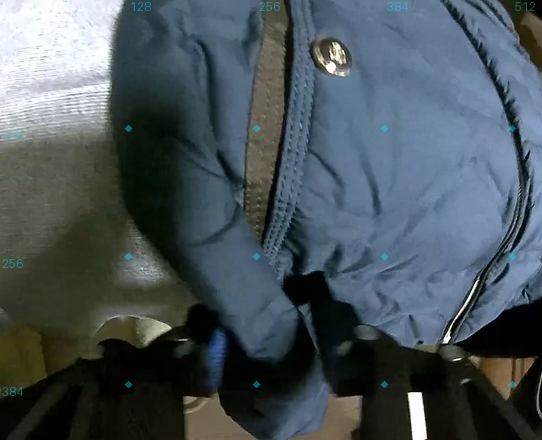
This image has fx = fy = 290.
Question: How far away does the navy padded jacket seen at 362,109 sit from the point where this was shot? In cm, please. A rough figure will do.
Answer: about 11 cm

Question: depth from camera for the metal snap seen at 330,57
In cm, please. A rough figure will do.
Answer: about 10 cm

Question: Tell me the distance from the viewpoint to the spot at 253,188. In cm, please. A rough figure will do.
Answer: about 10 cm

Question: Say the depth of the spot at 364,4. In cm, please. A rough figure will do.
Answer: about 11 cm

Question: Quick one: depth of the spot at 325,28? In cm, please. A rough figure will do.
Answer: about 10 cm

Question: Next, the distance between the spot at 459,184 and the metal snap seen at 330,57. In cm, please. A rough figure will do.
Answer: about 10 cm

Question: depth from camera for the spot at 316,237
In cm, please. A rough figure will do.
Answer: about 11 cm

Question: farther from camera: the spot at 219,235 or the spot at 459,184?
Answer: the spot at 459,184

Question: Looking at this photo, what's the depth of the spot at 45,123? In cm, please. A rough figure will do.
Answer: about 8 cm

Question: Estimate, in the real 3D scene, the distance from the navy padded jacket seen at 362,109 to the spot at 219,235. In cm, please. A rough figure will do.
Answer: about 8 cm

